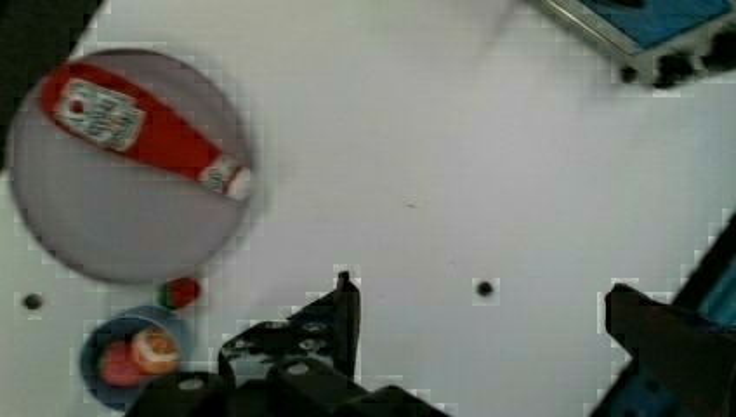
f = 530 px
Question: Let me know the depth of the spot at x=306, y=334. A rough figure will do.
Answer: 12 cm

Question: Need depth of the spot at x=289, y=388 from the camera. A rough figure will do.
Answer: 10 cm

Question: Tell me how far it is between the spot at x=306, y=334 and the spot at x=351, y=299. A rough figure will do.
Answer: 2 cm

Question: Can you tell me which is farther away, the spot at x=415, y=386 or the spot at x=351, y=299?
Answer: the spot at x=415, y=386

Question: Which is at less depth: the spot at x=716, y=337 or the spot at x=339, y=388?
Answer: the spot at x=339, y=388

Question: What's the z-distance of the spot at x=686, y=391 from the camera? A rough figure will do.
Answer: 13 cm

